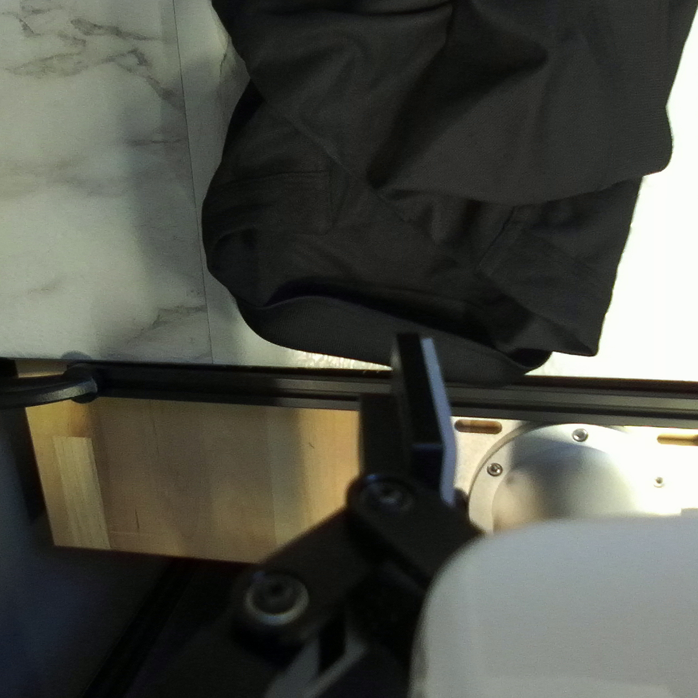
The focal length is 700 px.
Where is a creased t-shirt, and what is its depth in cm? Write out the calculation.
Location: (449, 134)
Endpoints: (208, 191), (637, 191)
Apparent size = 637 − 208 = 429 px
Actual size ≈ 21.4 cm
Distance = focal length × actual size / apparent size = 700 × 21.4 / 429 = 34.9 cm
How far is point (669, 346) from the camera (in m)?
0.394
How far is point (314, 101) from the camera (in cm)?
34.1
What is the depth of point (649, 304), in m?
0.387
